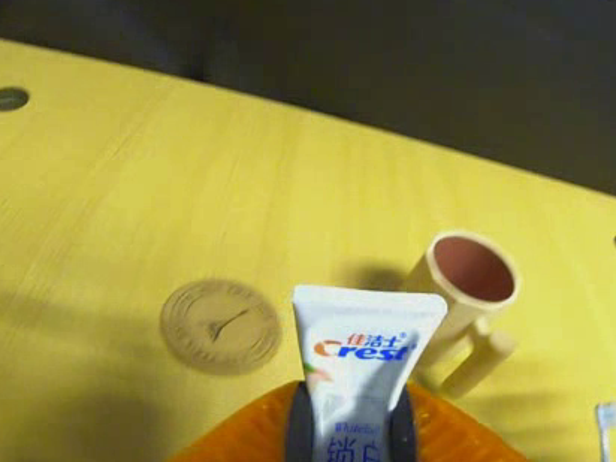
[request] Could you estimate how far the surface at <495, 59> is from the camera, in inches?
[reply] 19.0 inches
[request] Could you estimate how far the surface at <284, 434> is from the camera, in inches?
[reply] 4.4 inches
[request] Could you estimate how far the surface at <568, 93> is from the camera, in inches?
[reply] 20.0 inches
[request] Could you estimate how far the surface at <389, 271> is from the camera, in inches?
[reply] 16.9 inches
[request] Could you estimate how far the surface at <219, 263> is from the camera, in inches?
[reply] 15.2 inches
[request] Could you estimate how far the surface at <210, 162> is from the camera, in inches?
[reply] 18.7 inches
